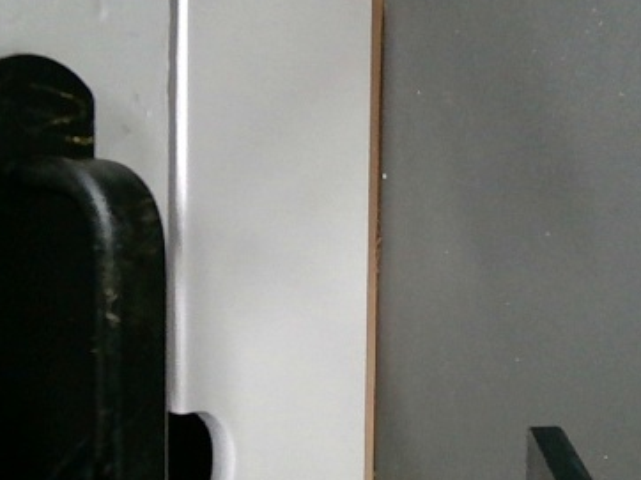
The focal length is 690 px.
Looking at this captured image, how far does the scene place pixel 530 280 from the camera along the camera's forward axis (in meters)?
0.250

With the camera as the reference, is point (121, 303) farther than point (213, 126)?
No

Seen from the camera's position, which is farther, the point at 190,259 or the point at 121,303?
the point at 190,259

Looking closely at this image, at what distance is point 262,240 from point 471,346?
101 millimetres

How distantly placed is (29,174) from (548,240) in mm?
177

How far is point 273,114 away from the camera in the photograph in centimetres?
21.5

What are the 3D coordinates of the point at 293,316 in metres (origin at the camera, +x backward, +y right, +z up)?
(-0.231, -0.009, -0.025)

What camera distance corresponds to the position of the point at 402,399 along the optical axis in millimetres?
283

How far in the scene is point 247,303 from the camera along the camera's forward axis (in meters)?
0.209

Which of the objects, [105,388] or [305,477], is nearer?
[105,388]

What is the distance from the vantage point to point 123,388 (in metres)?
0.132

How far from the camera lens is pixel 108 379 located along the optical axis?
13.1 centimetres

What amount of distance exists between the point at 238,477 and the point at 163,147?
0.101 m

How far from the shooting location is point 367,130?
266 mm

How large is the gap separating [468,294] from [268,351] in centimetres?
8.7

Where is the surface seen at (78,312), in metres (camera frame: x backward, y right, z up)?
(-0.157, -0.053, -0.016)

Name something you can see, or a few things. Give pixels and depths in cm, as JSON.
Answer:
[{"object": "black bar handle", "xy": [69, 369], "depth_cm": 15.6}]

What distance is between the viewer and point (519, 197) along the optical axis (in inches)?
9.85
